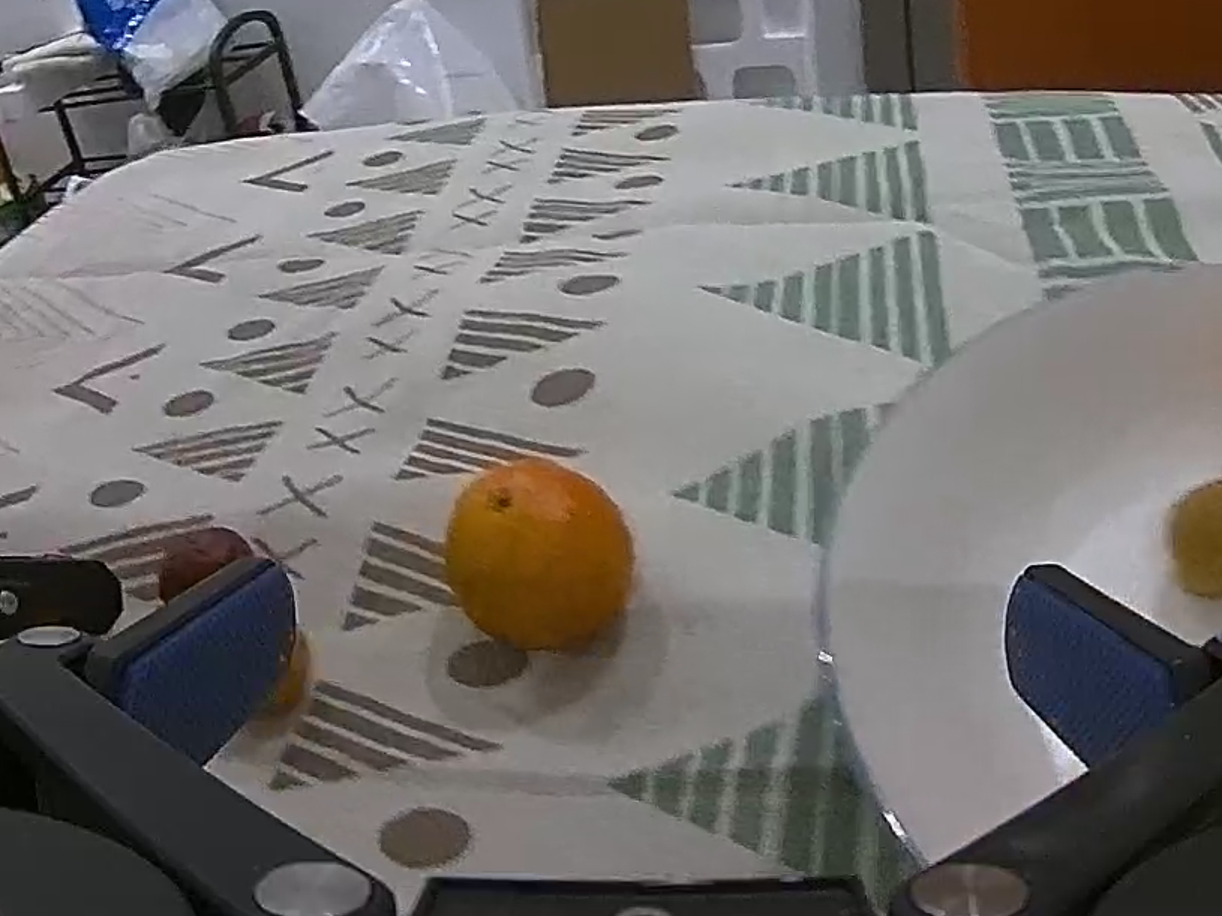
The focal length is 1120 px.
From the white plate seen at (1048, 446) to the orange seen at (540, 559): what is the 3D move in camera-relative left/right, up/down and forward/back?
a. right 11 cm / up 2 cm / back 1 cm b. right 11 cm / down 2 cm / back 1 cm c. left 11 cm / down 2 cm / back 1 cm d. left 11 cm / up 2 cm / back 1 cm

c.

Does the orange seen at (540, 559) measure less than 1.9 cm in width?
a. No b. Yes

a.

